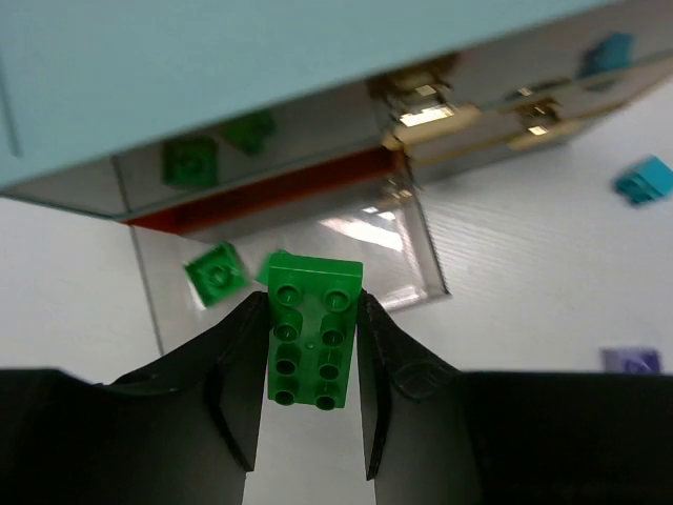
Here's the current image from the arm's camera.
How far does the camera sit from the spot at (374,110)? No need to be exact.
The image puts the spot at (374,110) at a depth of 17 centimetres.
How far does the camera sit from the spot at (104,270)? No need to be exact.
The image puts the spot at (104,270) at a depth of 38 centimetres.
How far does the camera sit from the spot at (544,247)? No need to be exact.
The image puts the spot at (544,247) at a depth of 35 centimetres.
How far does the camera sit from the spot at (445,201)? No need to be exact.
The image puts the spot at (445,201) at a depth of 36 centimetres.
